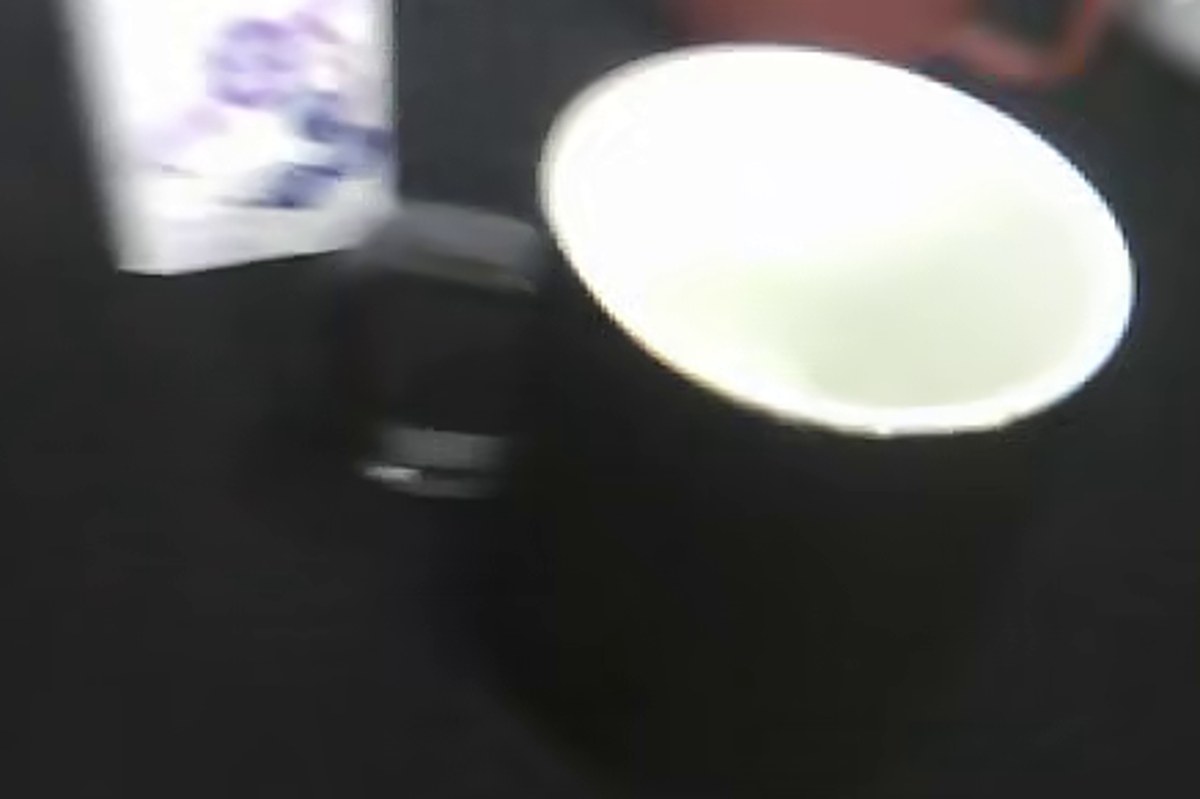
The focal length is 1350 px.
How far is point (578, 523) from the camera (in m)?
0.198
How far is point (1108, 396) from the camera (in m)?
0.290
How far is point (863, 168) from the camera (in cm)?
20.6
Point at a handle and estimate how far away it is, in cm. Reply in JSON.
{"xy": [992, 53], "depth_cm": 36.6}
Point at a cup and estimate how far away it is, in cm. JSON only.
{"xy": [687, 523], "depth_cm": 18.2}
